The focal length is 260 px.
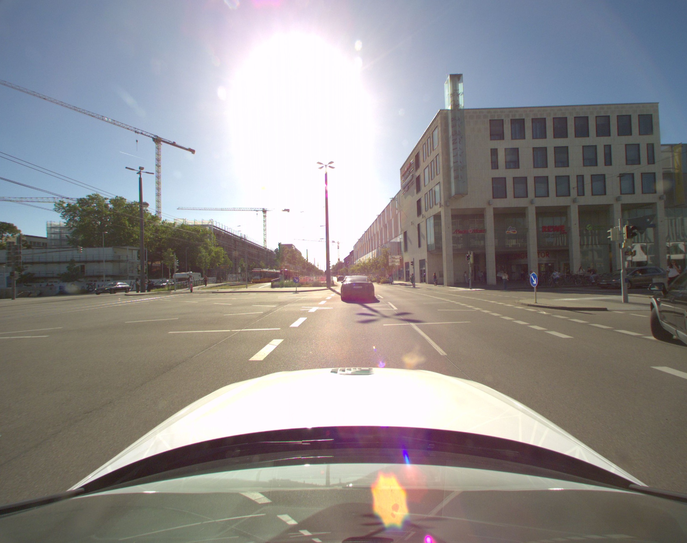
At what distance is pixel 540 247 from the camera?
34.2 meters

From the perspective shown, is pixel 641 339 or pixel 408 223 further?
pixel 408 223

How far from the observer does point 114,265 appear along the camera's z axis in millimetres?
50382

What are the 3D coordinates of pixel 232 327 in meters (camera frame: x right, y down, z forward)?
(-3.36, 1.65, 7.44)

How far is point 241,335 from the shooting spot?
6563 mm

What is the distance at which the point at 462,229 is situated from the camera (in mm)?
33937

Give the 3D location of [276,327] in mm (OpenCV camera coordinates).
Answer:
(-2075, 1632, 7438)

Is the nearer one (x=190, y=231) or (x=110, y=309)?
(x=110, y=309)

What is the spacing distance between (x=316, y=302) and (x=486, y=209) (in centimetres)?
2635

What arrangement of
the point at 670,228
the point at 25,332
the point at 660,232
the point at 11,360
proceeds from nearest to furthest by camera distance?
the point at 11,360 → the point at 25,332 → the point at 660,232 → the point at 670,228

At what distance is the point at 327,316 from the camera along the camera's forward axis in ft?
29.9

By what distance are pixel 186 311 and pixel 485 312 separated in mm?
12151

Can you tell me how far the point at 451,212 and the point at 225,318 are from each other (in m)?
28.4

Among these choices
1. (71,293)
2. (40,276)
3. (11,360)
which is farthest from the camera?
(40,276)

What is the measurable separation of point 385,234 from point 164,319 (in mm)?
57140

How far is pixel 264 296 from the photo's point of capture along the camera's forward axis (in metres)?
19.4

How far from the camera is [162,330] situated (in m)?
7.25

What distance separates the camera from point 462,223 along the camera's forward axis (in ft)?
111

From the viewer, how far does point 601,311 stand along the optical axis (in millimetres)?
9047

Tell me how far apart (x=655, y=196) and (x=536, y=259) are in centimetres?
1608

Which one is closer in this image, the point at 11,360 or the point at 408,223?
the point at 11,360

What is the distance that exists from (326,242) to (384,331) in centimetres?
2494

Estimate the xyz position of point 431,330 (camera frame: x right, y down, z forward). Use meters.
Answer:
(2.13, 1.54, 6.60)
